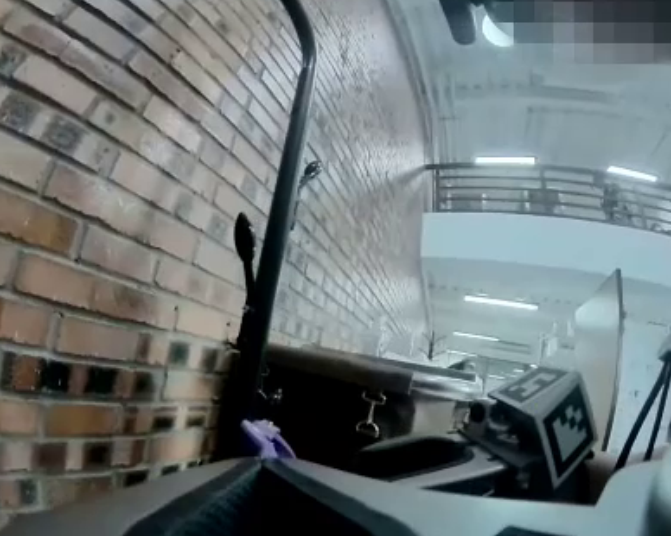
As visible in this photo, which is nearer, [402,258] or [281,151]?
[281,151]

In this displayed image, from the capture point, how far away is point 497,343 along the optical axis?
5.096 metres

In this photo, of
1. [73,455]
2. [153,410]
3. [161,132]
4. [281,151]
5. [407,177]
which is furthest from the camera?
[407,177]

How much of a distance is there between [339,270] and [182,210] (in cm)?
68.8

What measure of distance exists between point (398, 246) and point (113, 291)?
1951mm

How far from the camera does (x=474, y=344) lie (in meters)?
5.146

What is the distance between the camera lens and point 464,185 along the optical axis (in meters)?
3.919

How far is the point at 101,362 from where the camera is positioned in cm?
24.7

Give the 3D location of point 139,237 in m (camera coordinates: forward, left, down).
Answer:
(0.319, 0.280, -0.058)

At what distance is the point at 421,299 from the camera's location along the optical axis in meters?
3.981

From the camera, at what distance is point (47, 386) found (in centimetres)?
17.4

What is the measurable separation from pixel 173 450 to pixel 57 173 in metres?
0.492

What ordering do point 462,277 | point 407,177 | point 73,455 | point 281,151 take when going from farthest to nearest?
1. point 462,277
2. point 407,177
3. point 281,151
4. point 73,455

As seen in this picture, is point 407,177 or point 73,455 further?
point 407,177

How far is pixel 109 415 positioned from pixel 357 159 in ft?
4.085

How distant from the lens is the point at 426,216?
3610 millimetres

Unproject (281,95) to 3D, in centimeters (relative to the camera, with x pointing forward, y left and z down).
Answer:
(66.7, 12.1, -47.0)

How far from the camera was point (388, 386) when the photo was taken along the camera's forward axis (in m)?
0.315

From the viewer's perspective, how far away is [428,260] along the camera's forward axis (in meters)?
3.492

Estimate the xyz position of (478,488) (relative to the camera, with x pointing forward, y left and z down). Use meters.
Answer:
(0.145, -0.115, 0.147)

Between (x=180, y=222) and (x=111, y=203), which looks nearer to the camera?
(x=111, y=203)

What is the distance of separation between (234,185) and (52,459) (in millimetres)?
571

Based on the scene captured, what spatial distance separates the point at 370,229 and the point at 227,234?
972 mm
